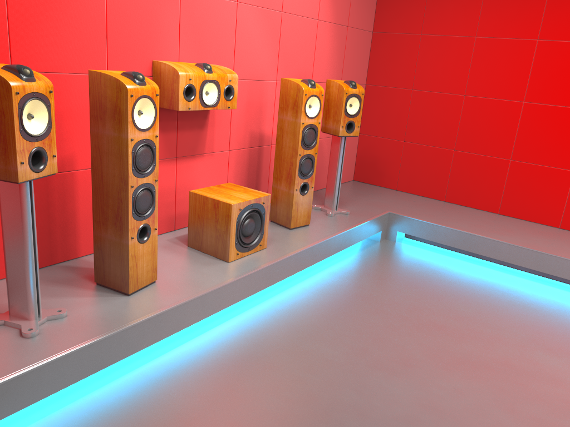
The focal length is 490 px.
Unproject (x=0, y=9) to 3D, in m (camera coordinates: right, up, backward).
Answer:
(-1.24, 0.89, -2.15)

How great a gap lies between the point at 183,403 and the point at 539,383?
1718mm

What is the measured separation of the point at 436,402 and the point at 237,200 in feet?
4.85

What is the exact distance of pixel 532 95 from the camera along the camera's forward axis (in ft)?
13.6

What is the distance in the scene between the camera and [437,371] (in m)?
2.45

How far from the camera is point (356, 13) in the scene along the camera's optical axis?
4519 millimetres

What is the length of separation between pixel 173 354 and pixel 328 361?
0.76 meters

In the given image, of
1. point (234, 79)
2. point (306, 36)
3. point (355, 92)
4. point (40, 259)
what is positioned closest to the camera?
point (40, 259)

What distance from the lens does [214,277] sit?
269cm

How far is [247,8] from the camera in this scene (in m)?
3.37

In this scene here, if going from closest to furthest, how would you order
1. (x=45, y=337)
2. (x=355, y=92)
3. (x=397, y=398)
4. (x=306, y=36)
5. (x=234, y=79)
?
(x=45, y=337)
(x=397, y=398)
(x=234, y=79)
(x=355, y=92)
(x=306, y=36)

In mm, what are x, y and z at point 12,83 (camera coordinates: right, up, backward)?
(-948, 454, -1718)

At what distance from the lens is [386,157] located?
16.4 feet

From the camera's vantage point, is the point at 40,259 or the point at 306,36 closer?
the point at 40,259

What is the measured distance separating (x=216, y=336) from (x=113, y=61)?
156cm

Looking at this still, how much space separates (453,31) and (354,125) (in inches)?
57.8

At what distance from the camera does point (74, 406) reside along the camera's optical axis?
1997 millimetres

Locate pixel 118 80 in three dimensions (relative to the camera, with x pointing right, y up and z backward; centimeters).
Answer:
(-72, 57, -212)

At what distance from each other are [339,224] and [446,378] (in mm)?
1599

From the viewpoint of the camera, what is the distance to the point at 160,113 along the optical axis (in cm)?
298

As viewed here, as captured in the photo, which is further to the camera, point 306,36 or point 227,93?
point 306,36

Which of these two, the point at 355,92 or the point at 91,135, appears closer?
the point at 91,135

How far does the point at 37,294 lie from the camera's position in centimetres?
207
